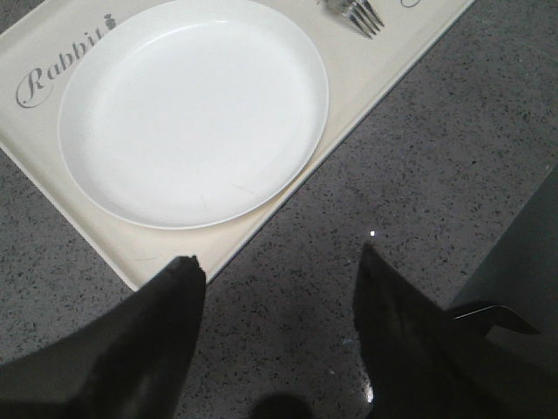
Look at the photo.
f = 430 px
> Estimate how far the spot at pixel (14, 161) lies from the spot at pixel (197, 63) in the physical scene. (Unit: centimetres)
Close to 14.4 centimetres.
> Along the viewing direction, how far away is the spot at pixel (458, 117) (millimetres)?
Roughly 289 millimetres.
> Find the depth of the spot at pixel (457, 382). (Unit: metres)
The camera is 0.070 metres from the spot at pixel (457, 382).
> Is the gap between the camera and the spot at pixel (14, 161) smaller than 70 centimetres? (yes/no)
yes
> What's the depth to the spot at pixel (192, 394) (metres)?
0.237 metres or so.
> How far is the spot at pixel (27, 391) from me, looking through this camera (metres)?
Looks like 0.061 metres.
